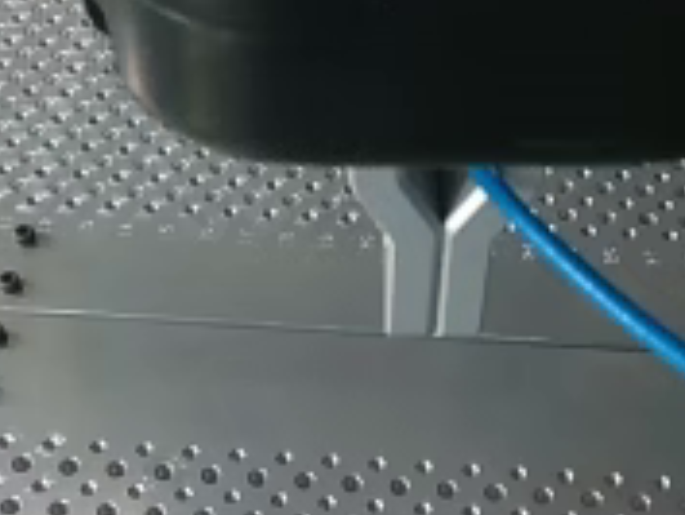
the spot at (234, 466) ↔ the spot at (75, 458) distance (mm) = 68
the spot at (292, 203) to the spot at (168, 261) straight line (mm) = 71
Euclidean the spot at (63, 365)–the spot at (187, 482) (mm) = 84
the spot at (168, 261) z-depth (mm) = 568
